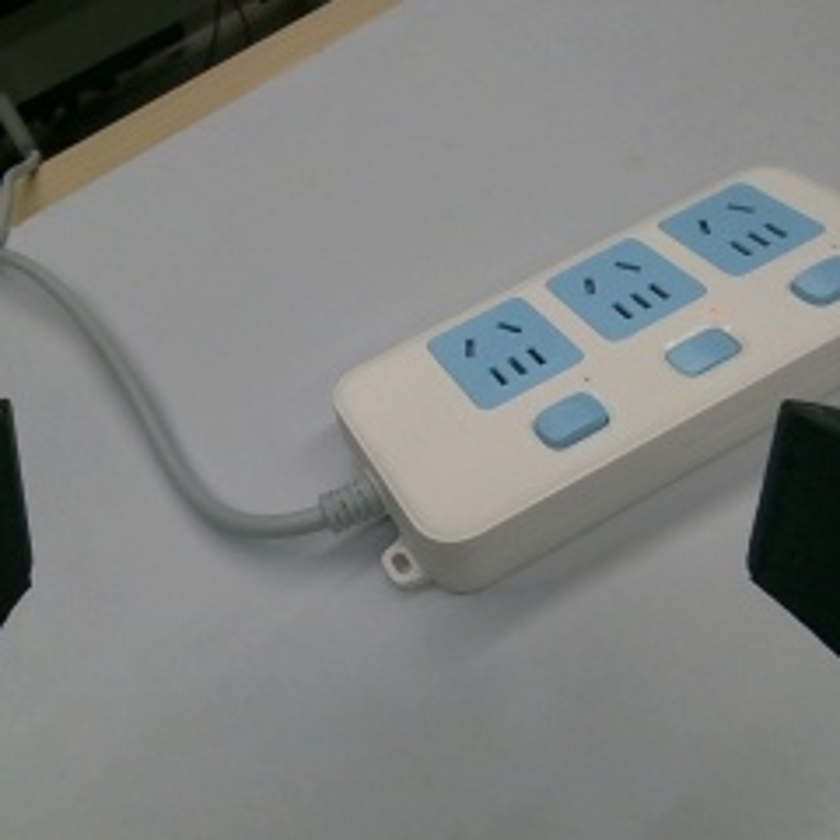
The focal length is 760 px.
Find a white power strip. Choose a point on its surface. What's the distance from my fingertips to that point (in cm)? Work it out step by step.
Where the fingertips would meet: pixel (401, 464), depth ≈ 11.2 cm
White power strip: pixel (530, 414), depth ≈ 20.4 cm
Forward = object depth - fingertip depth = 20.4 - 11.2 = 9.2 cm
Right of the fingertips ≈ 4.3 cm
Down from the fingertips ≈ -0.8 cm
Straight-line distance = √(forward² + right² + down²) = √(9.2² + 4.3² + (-0.8)²) = 10.2 cm
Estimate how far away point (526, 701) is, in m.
0.186
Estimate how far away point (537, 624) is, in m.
0.198
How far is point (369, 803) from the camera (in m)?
0.180
